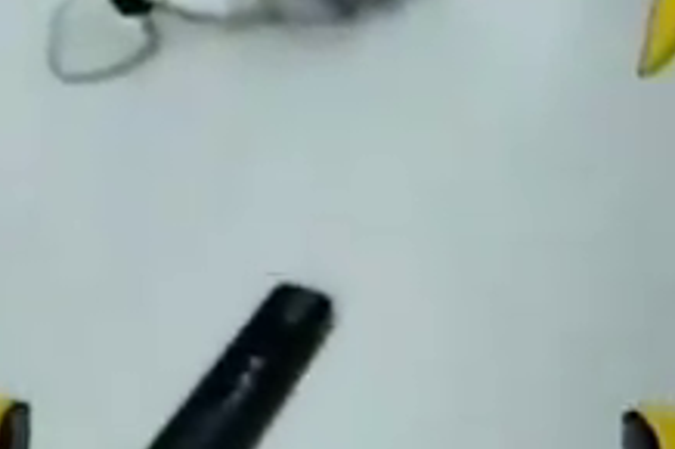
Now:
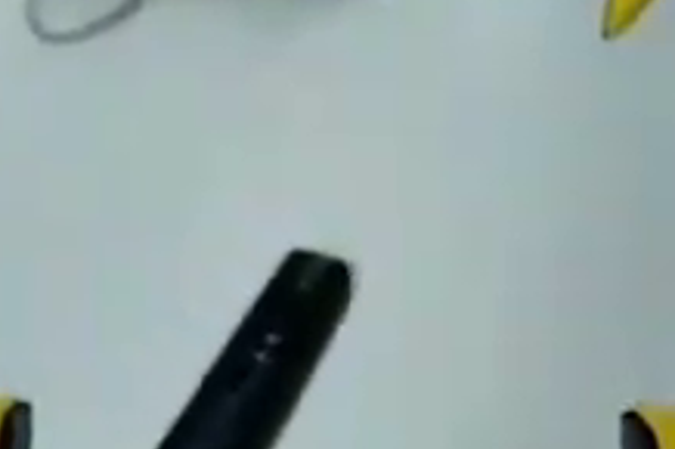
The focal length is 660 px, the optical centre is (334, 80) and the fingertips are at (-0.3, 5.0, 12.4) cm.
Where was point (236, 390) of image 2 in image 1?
[220, 405]
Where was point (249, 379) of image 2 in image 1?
[232, 395]
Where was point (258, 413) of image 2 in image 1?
[239, 425]
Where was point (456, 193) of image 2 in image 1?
[444, 232]
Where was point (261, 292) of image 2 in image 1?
[248, 321]
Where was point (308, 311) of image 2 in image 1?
[292, 339]
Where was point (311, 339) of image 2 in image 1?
[292, 362]
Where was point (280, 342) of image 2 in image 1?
[263, 364]
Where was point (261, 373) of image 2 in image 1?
[244, 390]
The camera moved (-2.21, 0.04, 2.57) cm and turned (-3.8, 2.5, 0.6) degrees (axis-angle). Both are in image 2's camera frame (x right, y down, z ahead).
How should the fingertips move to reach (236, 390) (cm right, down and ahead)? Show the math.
In image 1: (220, 405)
Lens distortion: too large to triangulate
Estimated depth ≈ 26.0 cm
Right of the camera ≈ -4.2 cm
Down from the camera ≈ 13.4 cm
From the fingertips = (right, down, depth) - fingertips = (-4.2, 13.4, 26.0) - (-0.3, 5.0, 12.4) = (-3.9, 8.4, 13.6) cm
Between the fingers? no
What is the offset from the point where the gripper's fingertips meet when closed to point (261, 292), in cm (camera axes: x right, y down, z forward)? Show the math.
In image 1: (248, 321)
Lens distortion: noticeable, but triangulation still works here
Corrected for the turn = (248, 321) rotated by (3.8, -2.5, -0.6) degrees = (223, 275)
Shift in x = 223 - 261 = -38 px
Pixels from centre = 223 - 334 = -111 px
Depth = (focal length × move right - pixels from centre × move ahead) / shift = (660 × (-2.21) - (-111) × 2.57) / (-38) = (-1458.6 - (-285.27)) / (-38) = -1173.33 / (-38) = 30.9 cm
Right of the camera ≈ -3.6 cm
Down from the camera ≈ 10.3 cm
From the fingertips = (right, down, depth) - fingertips = (-3.6, 10.3, 30.9) - (-0.3, 5.0, 12.4) = (-3.3, 5.3, 18.5) cm
Between the fingers? no
